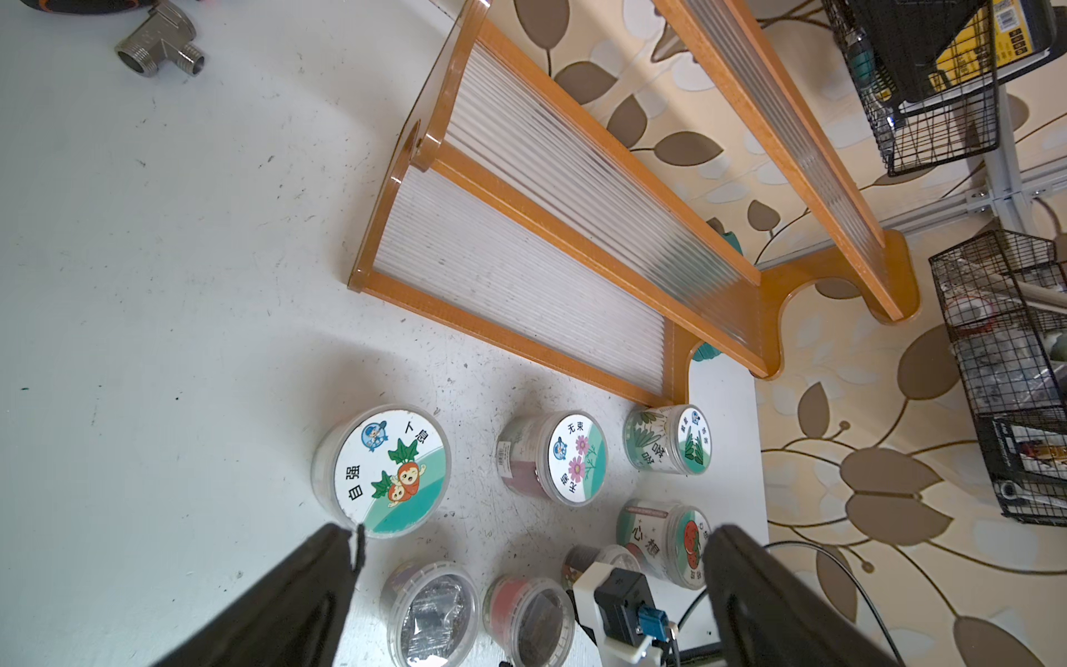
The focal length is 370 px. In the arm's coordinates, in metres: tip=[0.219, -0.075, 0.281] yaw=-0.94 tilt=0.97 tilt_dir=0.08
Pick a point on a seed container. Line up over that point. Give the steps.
Seed container: at (527, 617)
Where the gripper would land: (351, 494)
Offset right in the image: about 0.172 m
Offset up in the image: about -0.107 m
Image right, in the arm's axes = (cos(yaw), sin(yaw)) = (cos(-0.94), sin(-0.94)) = (0.590, -0.808)
Image up, in the arm's axes = (-sin(yaw), cos(yaw)) = (0.808, 0.590)
Move = offset right * image right + offset up * image up = 0.172 * (0.590, -0.808) + (-0.107) * (0.808, 0.590) = (0.015, -0.202) m
Target = tip + move = (0.219, -0.075) + (0.015, -0.202) = (0.234, -0.277) m
Length of the move = sqrt(0.015^2 + (-0.202)^2) = 0.203 m
Already lined up (within 0.02 m)? 0.203 >= 0.02, so no
